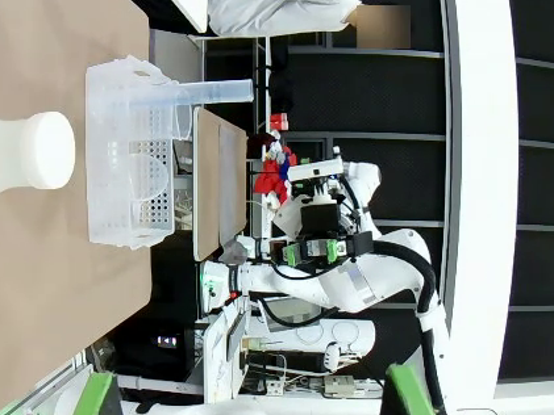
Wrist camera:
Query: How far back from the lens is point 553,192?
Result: Approximately 435 centimetres.
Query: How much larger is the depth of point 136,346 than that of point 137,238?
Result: Point 136,346 is 198 centimetres farther back.
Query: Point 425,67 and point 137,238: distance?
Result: Best guess: 452 centimetres.
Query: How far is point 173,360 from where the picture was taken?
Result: The depth is 274 centimetres.
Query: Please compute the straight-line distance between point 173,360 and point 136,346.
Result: Around 24 centimetres, point to point.
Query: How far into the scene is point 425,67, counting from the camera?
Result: 461 centimetres.
